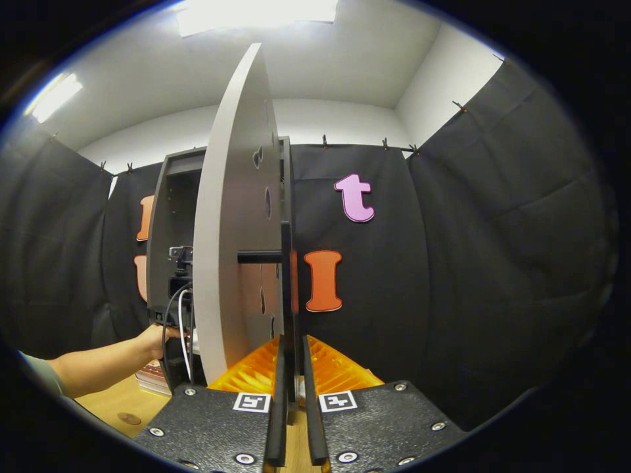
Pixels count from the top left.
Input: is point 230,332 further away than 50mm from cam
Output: yes
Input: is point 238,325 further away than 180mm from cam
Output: no
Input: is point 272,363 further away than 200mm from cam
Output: no
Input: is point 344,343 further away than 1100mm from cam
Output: no
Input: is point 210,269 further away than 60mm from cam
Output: yes
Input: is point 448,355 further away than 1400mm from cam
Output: no
